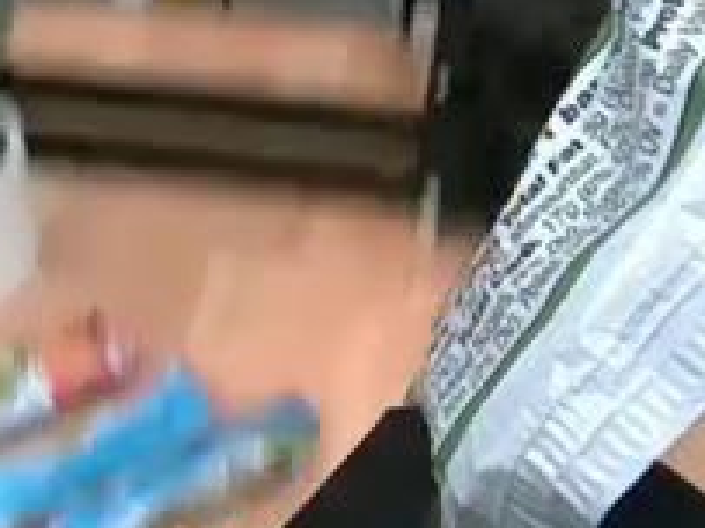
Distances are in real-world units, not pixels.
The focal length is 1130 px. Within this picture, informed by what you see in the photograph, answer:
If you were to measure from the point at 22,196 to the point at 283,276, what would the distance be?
0.463 ft

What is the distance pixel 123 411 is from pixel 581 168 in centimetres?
43.5

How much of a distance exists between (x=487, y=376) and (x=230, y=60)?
667mm

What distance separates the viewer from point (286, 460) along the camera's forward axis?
0.499 m

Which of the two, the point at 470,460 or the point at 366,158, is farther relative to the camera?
the point at 366,158

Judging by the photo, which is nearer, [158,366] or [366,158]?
[158,366]

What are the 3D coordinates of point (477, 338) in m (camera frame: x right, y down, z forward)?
(0.010, 0.006, 0.092)

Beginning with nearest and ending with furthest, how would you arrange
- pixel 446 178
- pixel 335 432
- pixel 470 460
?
pixel 470 460 < pixel 335 432 < pixel 446 178

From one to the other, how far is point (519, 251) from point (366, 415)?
17.78 inches

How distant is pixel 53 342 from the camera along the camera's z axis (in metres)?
0.533

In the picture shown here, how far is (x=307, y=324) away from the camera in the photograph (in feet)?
1.901

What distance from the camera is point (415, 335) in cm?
57.9

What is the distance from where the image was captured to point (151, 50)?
739 millimetres

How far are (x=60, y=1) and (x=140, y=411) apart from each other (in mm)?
390

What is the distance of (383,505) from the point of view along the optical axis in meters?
0.082

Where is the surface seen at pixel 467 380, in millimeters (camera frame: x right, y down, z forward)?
(9, 9, 91)

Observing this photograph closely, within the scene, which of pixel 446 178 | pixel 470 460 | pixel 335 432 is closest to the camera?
pixel 470 460

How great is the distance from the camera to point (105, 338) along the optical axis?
0.539m

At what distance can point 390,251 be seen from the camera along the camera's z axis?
62.3cm

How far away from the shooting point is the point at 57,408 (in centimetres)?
51.4

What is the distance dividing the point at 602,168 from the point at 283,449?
0.420 metres

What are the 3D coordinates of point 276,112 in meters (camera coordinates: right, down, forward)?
(-0.048, -0.093, 0.692)
